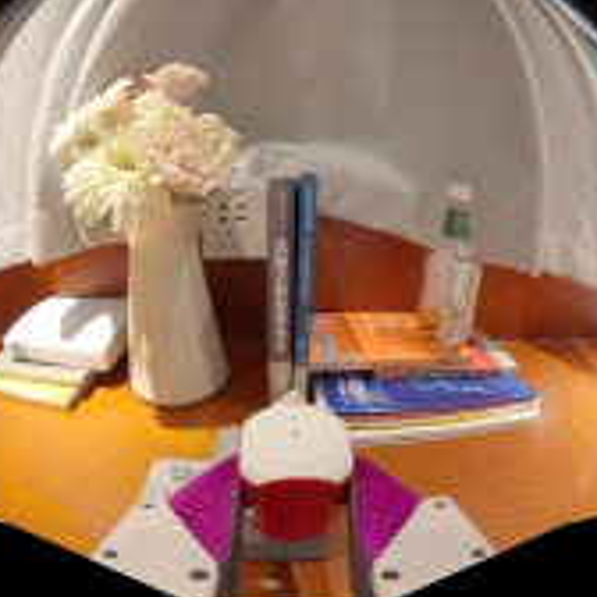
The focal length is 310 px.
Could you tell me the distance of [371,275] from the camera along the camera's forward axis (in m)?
0.465

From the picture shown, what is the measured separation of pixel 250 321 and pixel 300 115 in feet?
1.083

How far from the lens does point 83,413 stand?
0.290 m

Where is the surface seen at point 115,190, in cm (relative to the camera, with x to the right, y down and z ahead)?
(-13.7, -8.7, 19.6)

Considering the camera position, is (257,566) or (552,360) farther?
(552,360)

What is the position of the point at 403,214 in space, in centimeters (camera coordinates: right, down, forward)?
(15.1, -12.4, 42.4)

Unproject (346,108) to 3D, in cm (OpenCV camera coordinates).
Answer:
(7.5, -29.5, 40.8)

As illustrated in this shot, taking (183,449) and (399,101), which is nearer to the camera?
(183,449)

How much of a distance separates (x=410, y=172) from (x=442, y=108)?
0.126 meters

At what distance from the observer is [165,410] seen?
317 millimetres

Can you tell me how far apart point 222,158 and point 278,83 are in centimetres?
26.6

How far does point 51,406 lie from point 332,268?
0.444 m

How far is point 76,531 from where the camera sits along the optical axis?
14.3 cm

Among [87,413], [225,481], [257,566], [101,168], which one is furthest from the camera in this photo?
[87,413]

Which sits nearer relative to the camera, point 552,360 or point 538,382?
point 538,382

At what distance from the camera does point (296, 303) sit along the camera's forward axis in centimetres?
28.7

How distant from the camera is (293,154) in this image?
409mm

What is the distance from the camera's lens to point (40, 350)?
32.0 cm

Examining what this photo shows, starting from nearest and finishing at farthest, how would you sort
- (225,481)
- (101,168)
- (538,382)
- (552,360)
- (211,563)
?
(211,563) → (225,481) → (101,168) → (538,382) → (552,360)

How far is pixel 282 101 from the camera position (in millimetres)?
399

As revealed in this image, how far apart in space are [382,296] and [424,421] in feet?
0.745

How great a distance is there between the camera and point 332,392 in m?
0.324

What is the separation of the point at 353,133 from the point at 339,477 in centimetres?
46.1
